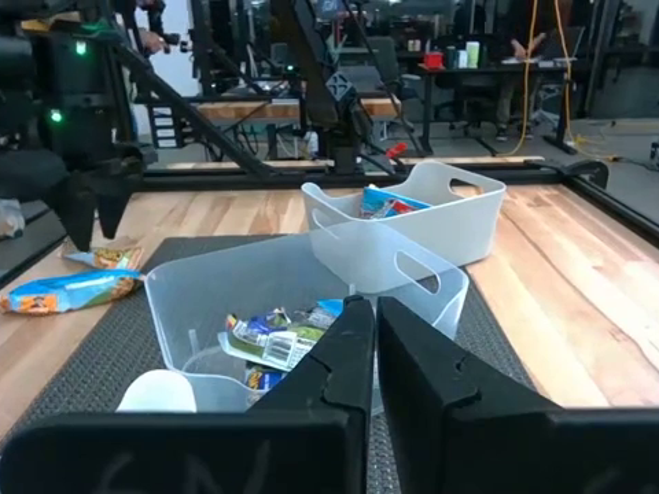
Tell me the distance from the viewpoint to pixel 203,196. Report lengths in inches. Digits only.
29.3
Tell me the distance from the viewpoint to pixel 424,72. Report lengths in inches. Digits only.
118.4
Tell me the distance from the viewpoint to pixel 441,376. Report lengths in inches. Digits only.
2.7
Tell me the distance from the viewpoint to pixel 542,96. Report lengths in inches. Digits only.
131.5
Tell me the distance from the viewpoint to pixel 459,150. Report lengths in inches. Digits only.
123.6
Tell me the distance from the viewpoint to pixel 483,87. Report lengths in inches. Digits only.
126.1
